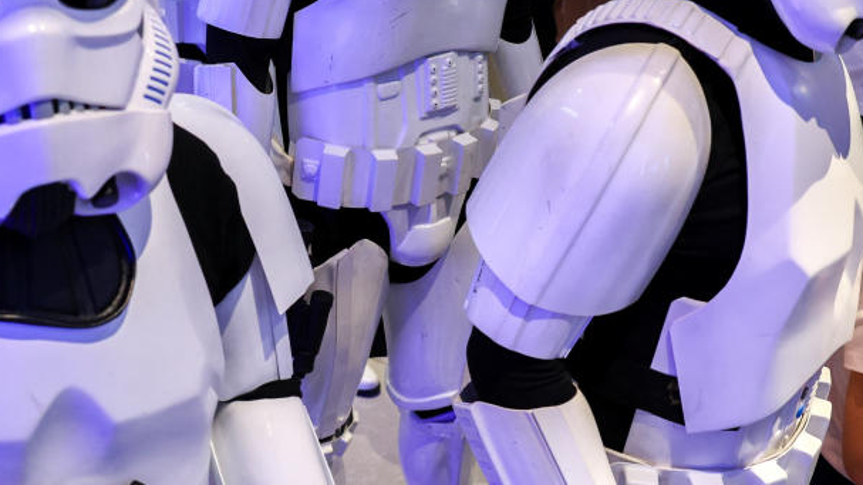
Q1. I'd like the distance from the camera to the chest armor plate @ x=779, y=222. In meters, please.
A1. 1.44

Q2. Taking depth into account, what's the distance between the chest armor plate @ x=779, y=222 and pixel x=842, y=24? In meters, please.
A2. 0.17

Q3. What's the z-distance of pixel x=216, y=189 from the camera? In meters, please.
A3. 1.37

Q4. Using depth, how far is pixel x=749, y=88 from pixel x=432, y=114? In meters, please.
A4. 0.57

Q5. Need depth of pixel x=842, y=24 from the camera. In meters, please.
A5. 1.43

